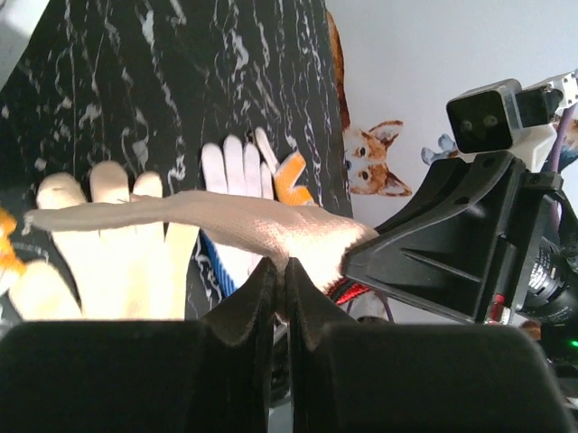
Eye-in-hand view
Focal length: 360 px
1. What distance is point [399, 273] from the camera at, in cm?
18.4 cm.
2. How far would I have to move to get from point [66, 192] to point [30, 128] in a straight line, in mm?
47 mm.
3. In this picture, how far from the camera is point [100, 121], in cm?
27.2 cm.
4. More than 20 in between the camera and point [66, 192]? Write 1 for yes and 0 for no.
0
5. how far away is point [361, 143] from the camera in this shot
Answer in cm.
70.0 cm.
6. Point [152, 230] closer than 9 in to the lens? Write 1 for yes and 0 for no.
0
